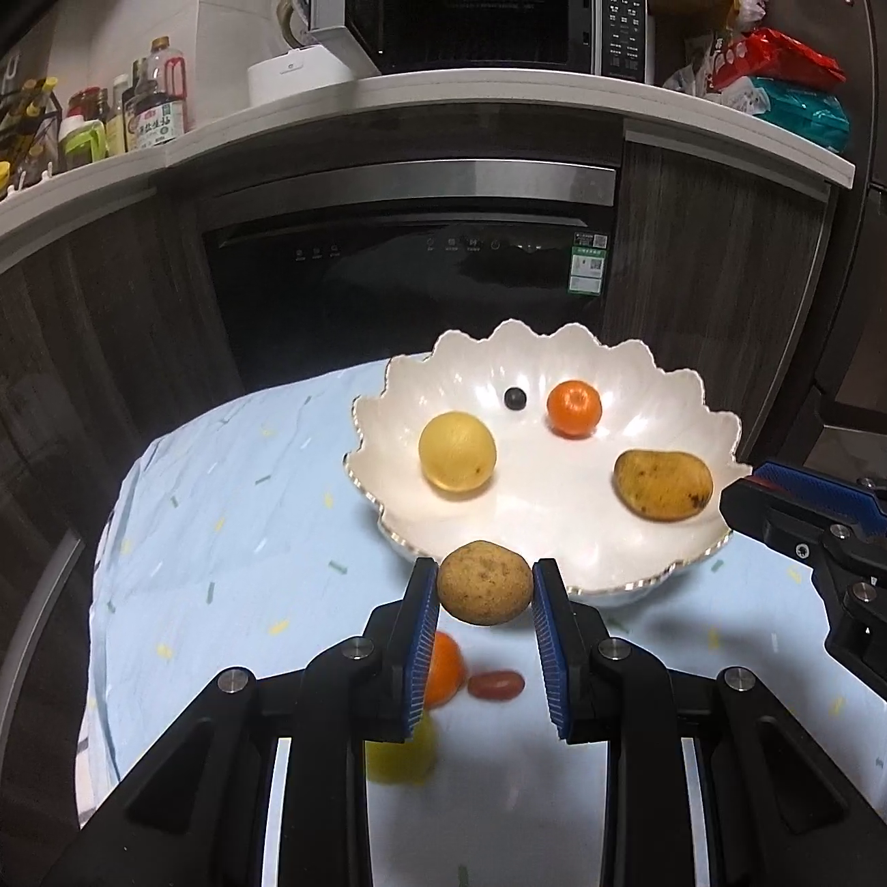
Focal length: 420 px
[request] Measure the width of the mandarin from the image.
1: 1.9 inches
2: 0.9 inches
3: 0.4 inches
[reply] 1: 1.9 inches
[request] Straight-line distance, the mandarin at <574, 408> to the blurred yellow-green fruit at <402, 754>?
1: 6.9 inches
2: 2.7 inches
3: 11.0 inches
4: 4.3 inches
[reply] 3: 11.0 inches
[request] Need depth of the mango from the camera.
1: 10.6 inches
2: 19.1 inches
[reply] 1: 10.6 inches
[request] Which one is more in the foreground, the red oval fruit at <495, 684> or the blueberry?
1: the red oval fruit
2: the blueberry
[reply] 1: the red oval fruit
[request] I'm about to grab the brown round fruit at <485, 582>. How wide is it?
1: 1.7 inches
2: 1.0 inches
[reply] 2: 1.0 inches
